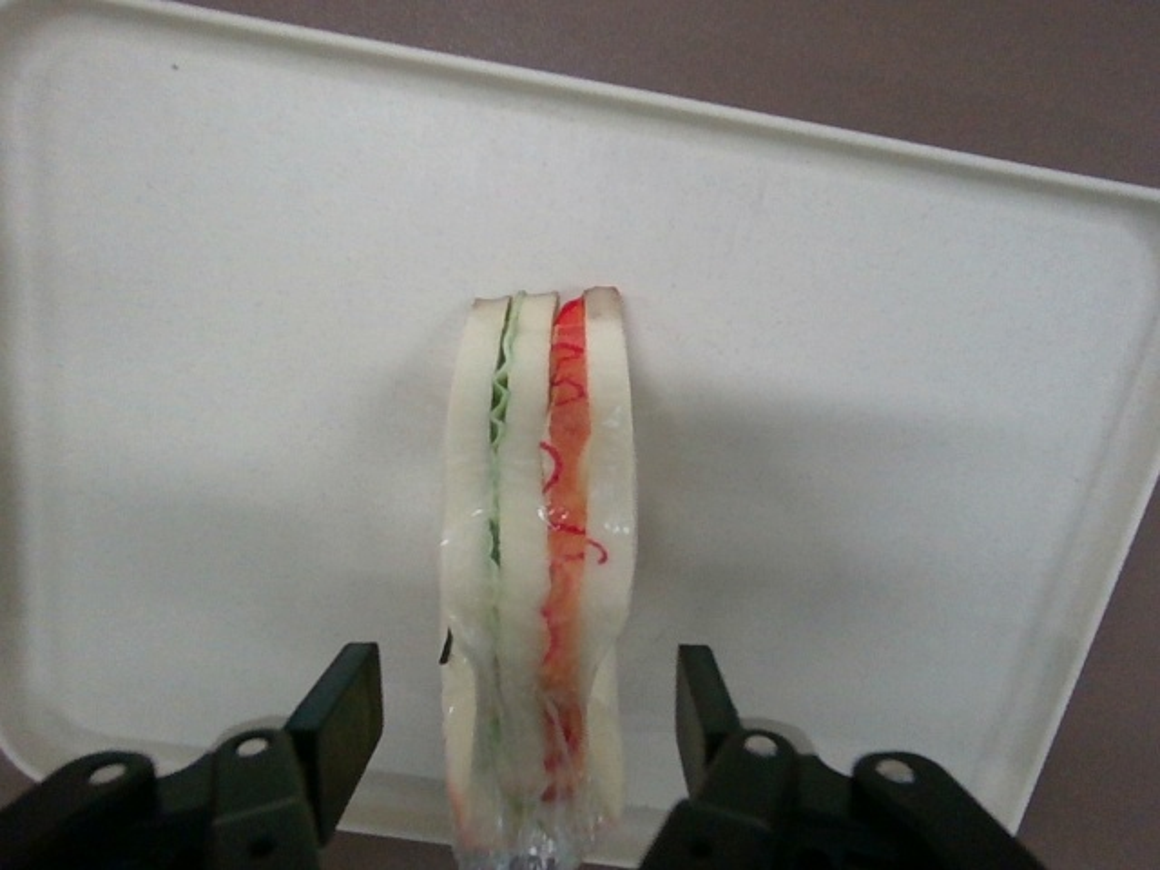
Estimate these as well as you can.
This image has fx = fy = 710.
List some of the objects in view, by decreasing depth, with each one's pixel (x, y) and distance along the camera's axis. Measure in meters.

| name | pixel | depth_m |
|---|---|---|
| white plastic tray | [898, 406] | 0.232 |
| wrapped sandwich | [537, 548] | 0.157 |

